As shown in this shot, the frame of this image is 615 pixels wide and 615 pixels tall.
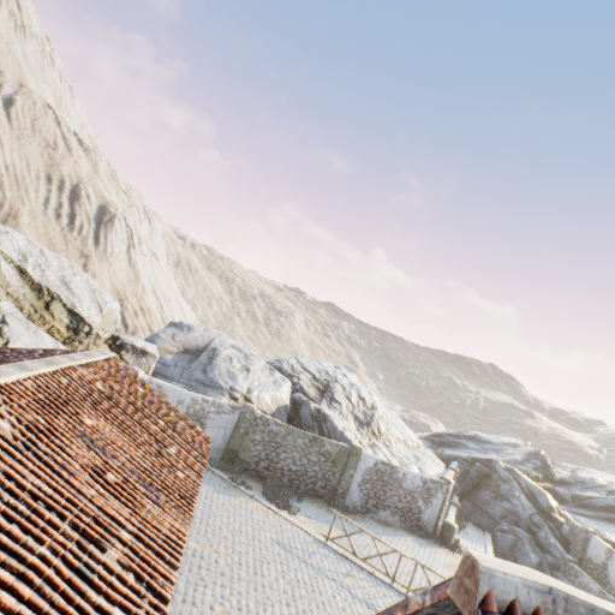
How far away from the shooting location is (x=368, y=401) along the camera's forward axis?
3297 cm

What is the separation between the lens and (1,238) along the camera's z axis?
655 inches

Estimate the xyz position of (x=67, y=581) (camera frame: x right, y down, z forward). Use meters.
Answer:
(-2.70, 3.10, 4.70)

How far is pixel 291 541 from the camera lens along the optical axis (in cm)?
1544

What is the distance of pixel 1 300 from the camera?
48.3ft

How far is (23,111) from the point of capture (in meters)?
43.2

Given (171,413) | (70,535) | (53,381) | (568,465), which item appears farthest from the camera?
(568,465)

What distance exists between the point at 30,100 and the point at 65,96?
20342mm

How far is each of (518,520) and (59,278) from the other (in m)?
31.9

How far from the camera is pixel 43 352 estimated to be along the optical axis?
11.1 meters

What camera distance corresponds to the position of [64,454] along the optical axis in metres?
6.51

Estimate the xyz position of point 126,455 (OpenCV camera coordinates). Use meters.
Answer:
(-3.54, 2.90, 7.98)

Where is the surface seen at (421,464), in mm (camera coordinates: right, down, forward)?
(8578, 11623, 28937)

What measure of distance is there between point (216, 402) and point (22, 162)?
35.5 m

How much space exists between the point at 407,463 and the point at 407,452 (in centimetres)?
280

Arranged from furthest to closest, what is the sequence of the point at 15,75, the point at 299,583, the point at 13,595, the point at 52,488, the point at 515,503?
1. the point at 15,75
2. the point at 515,503
3. the point at 299,583
4. the point at 52,488
5. the point at 13,595

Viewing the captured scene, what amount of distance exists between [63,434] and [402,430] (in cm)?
3364

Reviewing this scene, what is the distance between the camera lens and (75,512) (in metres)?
5.66

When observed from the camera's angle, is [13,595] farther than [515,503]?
No

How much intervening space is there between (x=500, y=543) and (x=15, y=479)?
29.4m

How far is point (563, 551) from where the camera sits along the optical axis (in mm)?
25702

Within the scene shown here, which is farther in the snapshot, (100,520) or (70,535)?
(100,520)

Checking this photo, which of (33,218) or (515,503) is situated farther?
(33,218)
